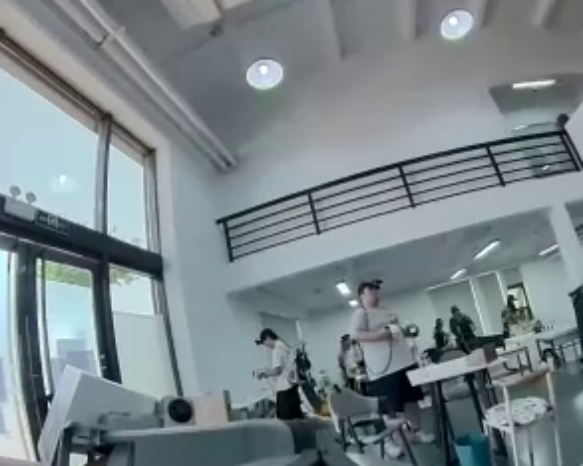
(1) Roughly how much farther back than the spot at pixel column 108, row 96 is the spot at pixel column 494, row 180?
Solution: Looks like 0.81 m.
